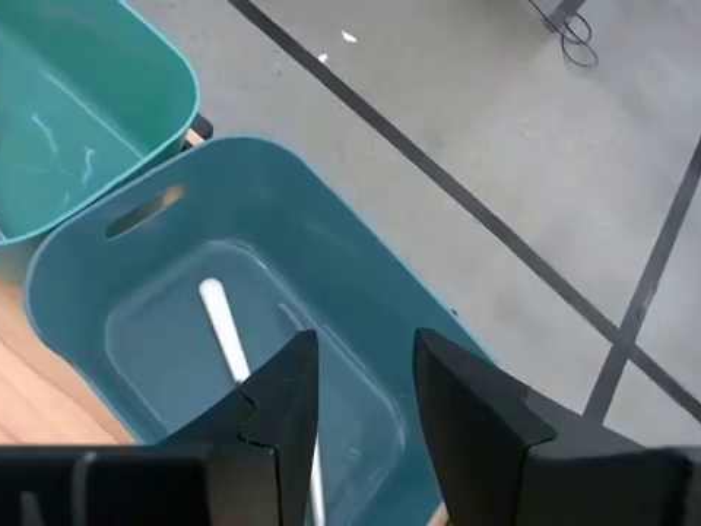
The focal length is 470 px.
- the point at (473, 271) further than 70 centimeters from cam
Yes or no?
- yes
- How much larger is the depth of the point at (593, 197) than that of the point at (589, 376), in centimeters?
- 36 centimeters.
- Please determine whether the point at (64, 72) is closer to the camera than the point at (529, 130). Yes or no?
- yes
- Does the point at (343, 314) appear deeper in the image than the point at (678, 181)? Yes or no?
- no
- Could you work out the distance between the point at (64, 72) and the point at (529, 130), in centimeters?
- 188 centimeters or so.
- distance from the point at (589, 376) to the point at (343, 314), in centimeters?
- The distance is about 147 centimeters.
